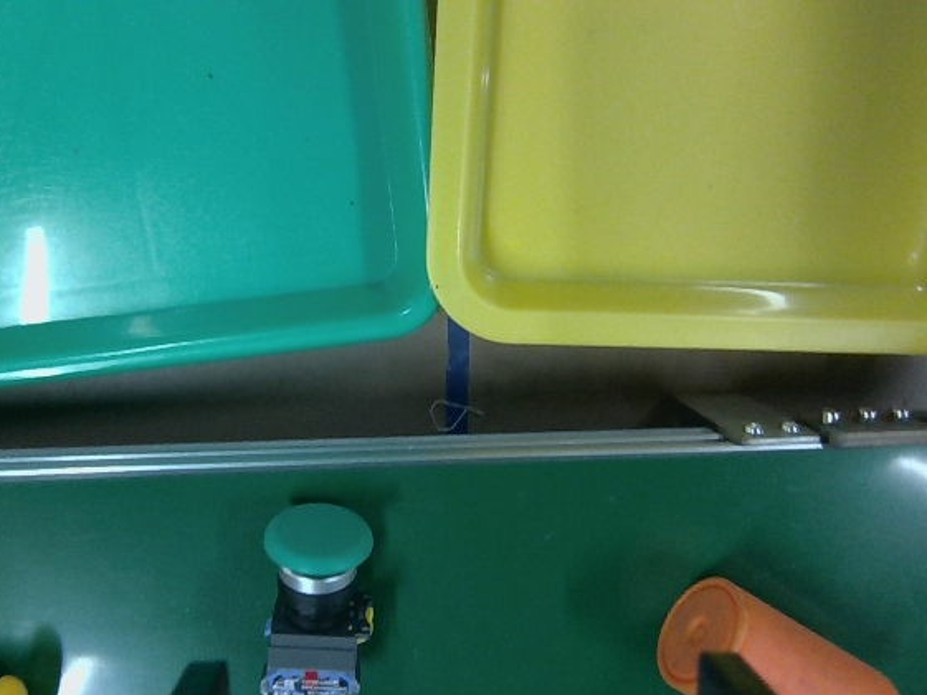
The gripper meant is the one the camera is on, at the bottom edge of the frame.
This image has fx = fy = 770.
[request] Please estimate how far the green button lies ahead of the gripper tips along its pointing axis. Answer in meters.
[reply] 0.116
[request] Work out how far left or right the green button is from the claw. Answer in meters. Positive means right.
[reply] -0.042
